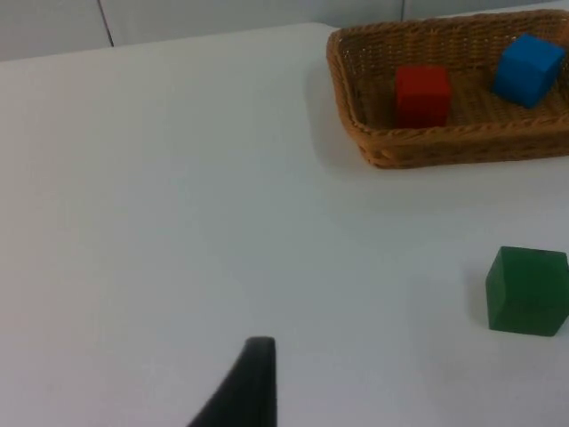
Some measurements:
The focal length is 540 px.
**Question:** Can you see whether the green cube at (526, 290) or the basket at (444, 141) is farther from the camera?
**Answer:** basket

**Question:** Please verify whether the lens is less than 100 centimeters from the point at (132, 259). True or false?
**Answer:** true

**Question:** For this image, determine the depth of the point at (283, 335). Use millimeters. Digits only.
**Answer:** 440

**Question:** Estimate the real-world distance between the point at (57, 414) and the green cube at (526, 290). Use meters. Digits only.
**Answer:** 0.357

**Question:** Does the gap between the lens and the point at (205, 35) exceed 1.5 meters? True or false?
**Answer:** false

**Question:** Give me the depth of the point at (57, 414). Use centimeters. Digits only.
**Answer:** 40.4

